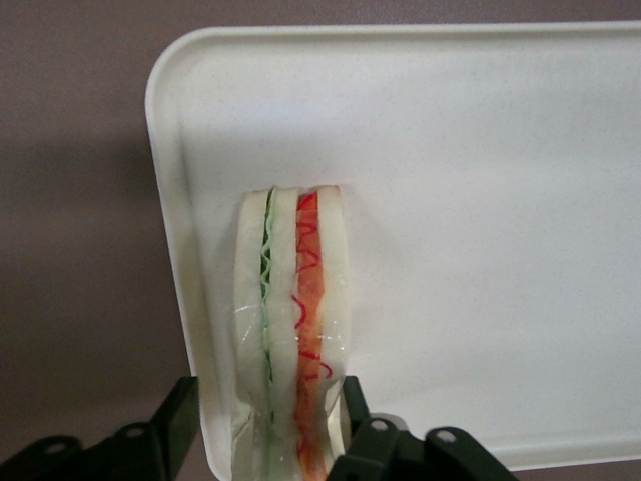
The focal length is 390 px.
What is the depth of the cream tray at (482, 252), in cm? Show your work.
True span ≈ 22.4 cm
Opposite edges: (392, 26), (398, 416)
Span in pixels = sqrt((398 - 392)^2 + (416 - 26)^2) = 390 px
Distance from the camera = focal length * true span / span in pixels = 390 * 22.4 / 390 = 22.4 cm
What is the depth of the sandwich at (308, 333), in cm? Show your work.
True span ≈ 4.4 cm
Opposite edges: (235, 333), (350, 334)
Span in pixels = sqrt((350 - 235)^2 + (334 - 333)^2) = 115 px
Distance from the camera = focal length * true span / span in pixels = 390 * 4.4 / 115 = 14.9 cm
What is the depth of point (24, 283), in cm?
20.5
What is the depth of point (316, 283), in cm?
14.9
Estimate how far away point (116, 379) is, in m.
0.229
